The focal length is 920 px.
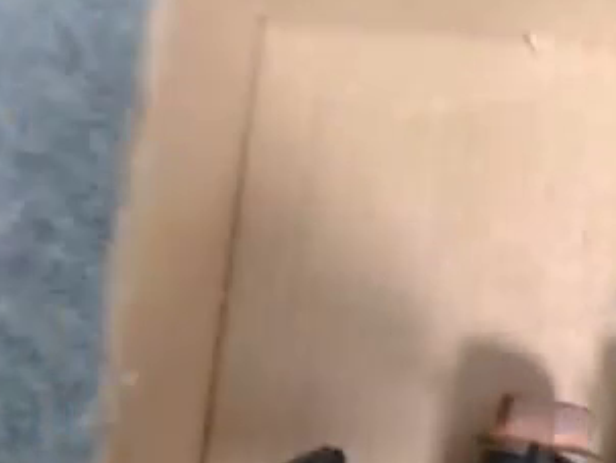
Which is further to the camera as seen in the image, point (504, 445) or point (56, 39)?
point (56, 39)

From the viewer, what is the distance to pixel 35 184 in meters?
0.171

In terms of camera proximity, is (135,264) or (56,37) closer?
(135,264)

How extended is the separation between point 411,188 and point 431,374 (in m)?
0.033

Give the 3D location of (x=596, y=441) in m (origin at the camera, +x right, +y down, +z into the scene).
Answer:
(0.049, 0.036, 0.151)

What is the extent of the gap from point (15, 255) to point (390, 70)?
0.243 ft

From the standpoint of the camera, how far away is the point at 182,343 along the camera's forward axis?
139 mm

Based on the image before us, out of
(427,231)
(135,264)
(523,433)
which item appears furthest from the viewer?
(427,231)

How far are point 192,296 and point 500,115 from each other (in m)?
0.066

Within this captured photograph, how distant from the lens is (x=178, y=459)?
0.142 m

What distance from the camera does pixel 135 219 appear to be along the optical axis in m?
0.118

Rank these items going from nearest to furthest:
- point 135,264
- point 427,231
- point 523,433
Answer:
point 135,264, point 523,433, point 427,231

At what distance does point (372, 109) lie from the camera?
169 mm

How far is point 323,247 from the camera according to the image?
16.3 cm

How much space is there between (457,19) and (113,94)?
2.50 inches

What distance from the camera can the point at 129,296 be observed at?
0.116 metres

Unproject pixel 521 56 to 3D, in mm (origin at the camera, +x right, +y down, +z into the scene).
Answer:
(39, -32, 168)

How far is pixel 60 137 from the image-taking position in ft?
0.568

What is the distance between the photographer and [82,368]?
0.534 feet

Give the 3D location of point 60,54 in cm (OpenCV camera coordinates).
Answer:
(-4.4, -3.2, 17.7)

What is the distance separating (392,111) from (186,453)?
7.0 centimetres

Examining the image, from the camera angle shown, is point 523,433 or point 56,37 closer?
point 523,433

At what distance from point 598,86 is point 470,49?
2.5 centimetres
